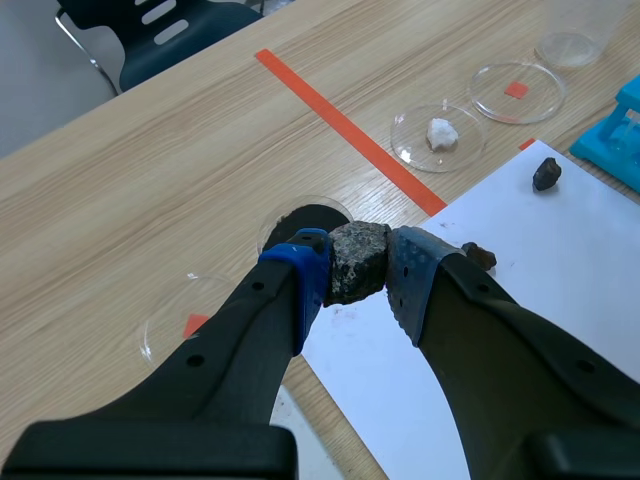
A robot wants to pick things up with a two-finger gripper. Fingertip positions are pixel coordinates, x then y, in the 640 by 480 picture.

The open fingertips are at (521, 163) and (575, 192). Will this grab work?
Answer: Yes

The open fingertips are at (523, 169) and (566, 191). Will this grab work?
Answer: Yes

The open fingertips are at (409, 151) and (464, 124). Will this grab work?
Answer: Yes

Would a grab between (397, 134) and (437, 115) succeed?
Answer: No

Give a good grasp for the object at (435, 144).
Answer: [[417, 147], [459, 128]]

